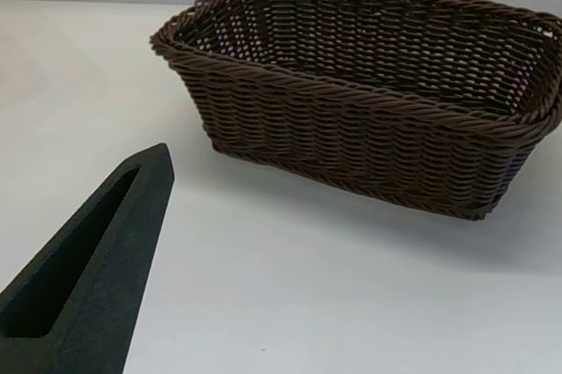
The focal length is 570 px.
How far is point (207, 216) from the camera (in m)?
0.390
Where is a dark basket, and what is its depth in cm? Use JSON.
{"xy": [371, 66], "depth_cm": 51.6}
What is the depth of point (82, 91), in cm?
52.2
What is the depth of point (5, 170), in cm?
42.9
